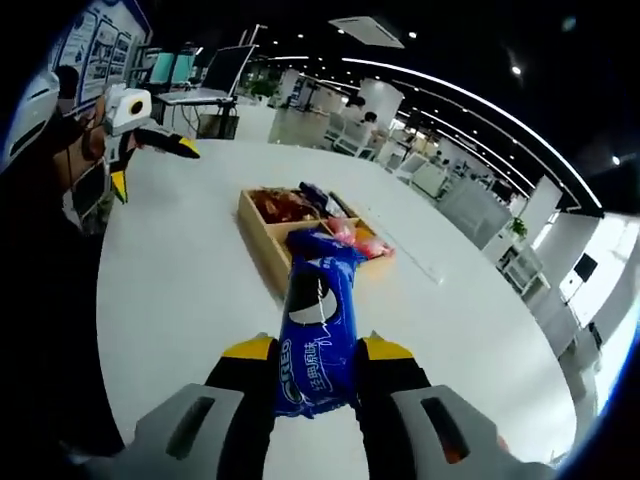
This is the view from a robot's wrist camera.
Q1. Which is farther away in this picture, the point at (295, 402) or the point at (332, 118)?
A1. the point at (332, 118)

Q2. Identify the one closer to the camera: the point at (468, 259) or the point at (374, 286).
A2. the point at (374, 286)

Q3. what's the real distance the point at (329, 207) to the point at (329, 130)
A3. 358.7 centimetres

Q4. Relative to the camera, is the point at (329, 130) farther off than the point at (329, 207)? Answer yes or no.
A4. yes

Q5. What's the distance from my viewpoint to the point at (327, 370)?
A5. 7.7 centimetres

